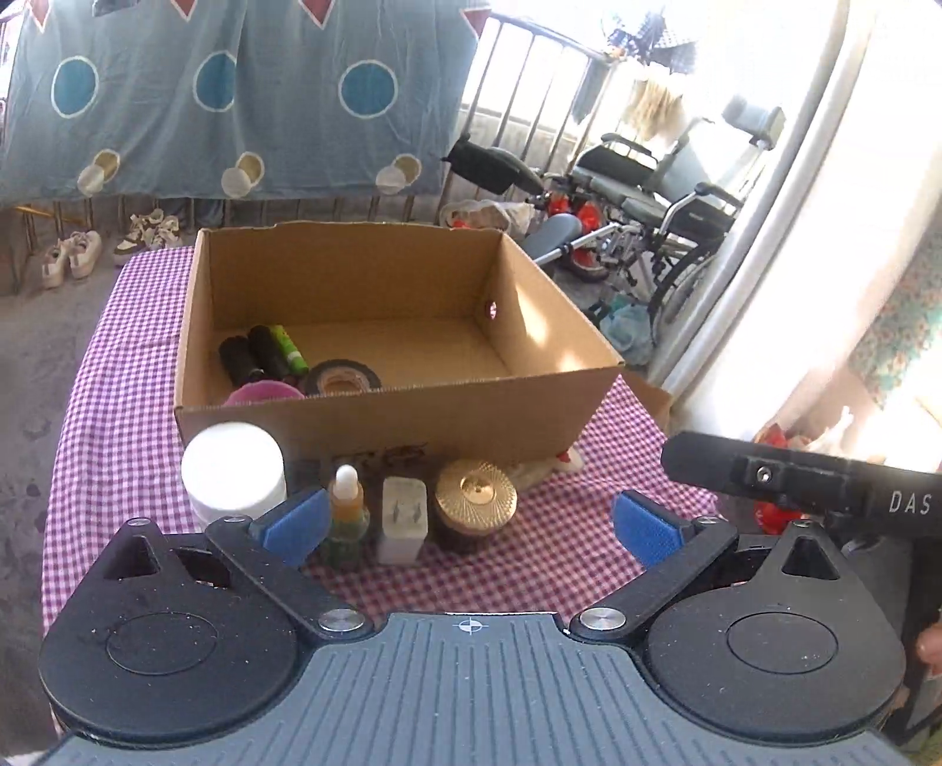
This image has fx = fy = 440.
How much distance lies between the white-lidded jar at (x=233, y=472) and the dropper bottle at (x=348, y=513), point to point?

About 0.063 metres apart.

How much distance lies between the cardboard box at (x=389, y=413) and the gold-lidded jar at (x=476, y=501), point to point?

About 0.080 metres apart.

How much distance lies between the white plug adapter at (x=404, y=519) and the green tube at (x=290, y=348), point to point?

About 0.195 metres apart.

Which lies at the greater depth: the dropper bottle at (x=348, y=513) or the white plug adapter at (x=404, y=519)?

The white plug adapter.

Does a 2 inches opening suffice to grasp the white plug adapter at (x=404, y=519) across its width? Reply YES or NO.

YES

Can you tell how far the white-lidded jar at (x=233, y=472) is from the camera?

Somewhere near 0.170 metres.

